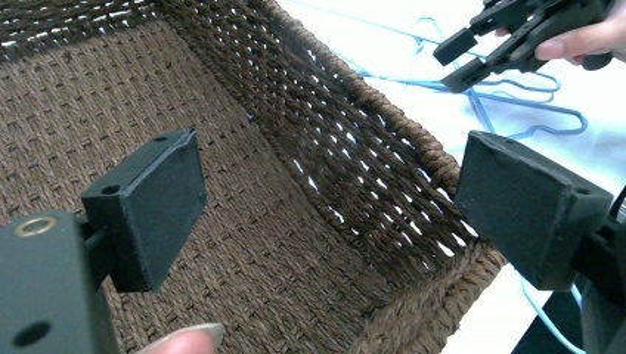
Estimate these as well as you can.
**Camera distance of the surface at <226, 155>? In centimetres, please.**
approx. 25.8 centimetres

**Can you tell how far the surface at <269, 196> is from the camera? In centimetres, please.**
approx. 24.3 centimetres

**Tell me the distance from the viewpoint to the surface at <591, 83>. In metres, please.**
approx. 0.399 metres

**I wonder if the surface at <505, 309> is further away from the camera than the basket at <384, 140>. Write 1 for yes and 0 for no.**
1

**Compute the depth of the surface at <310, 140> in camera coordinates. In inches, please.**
approx. 8.5 inches

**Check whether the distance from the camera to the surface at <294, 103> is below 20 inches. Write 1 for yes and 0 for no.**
1

